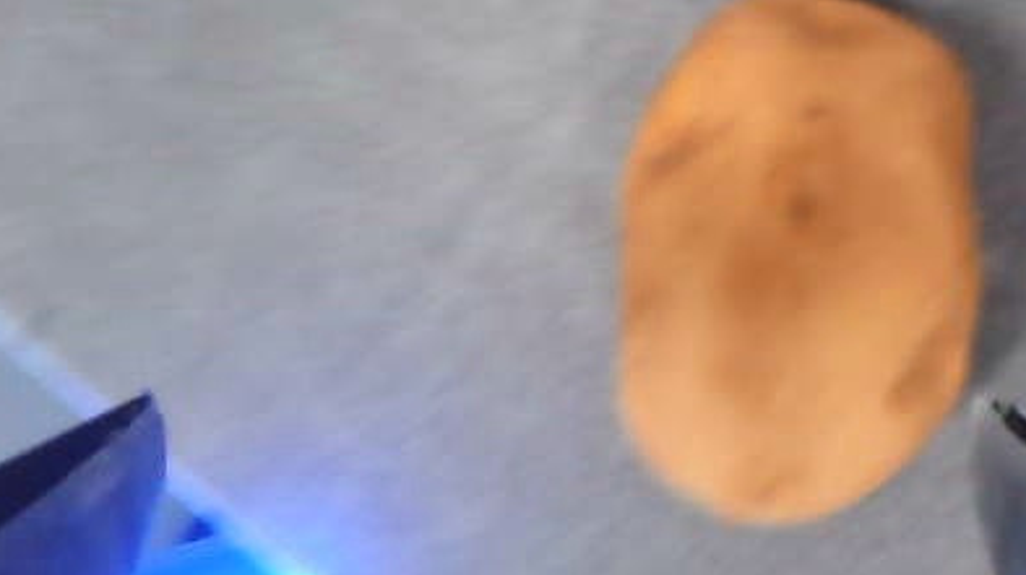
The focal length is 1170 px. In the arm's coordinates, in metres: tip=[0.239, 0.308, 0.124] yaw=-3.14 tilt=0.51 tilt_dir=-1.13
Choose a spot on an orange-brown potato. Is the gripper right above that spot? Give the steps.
Orange-brown potato: pixel (803, 253)
Spot straight below the gripper: (671, 388)
Gap right in the image ~ 0.022 m
Gap up in the image ~ 0.023 m
Image right, in the arm's axes = (cos(yaw), sin(yaw)) = (cos(-3.14), sin(-3.14)) = (-1.000, -0.002)
Image up, in the arm's axes = (-sin(yaw), cos(yaw)) = (0.002, -1.000)
Move = gap right * image right + gap up * image up = 0.022 * (-1.000, -0.002) + 0.023 * (0.002, -1.000) = (-0.022, -0.023) m
Target = tip + move = (0.239, 0.308) + (-0.022, -0.023) = (0.217, 0.285) m
Length of the move = sqrt((-0.022)**2 + (-0.023)**2) = 0.032 m
Lined up (within 0.02 m)? 0.032 >= 0.02, so no
